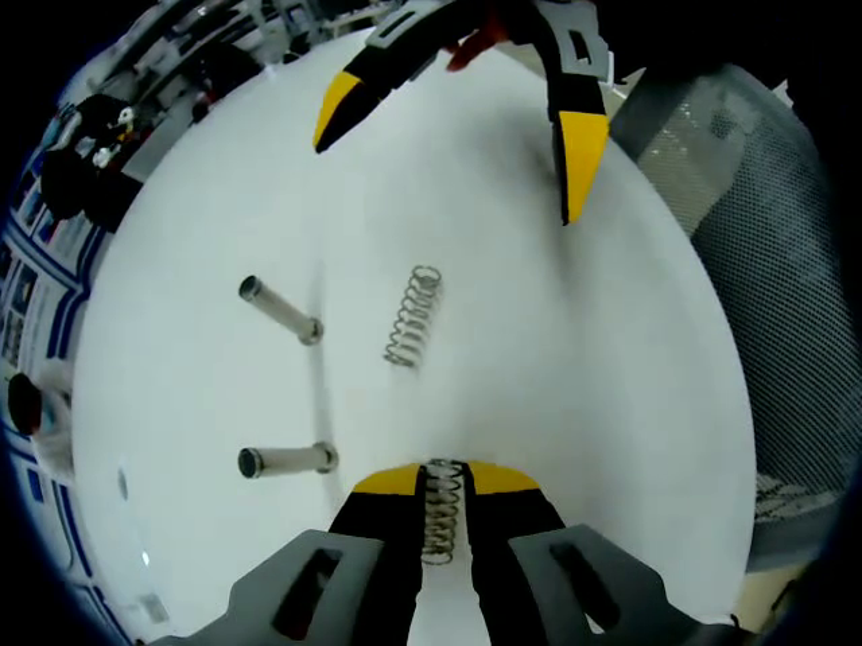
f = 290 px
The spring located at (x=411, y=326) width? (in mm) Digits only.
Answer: 18
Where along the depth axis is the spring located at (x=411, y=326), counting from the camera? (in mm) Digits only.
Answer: 142
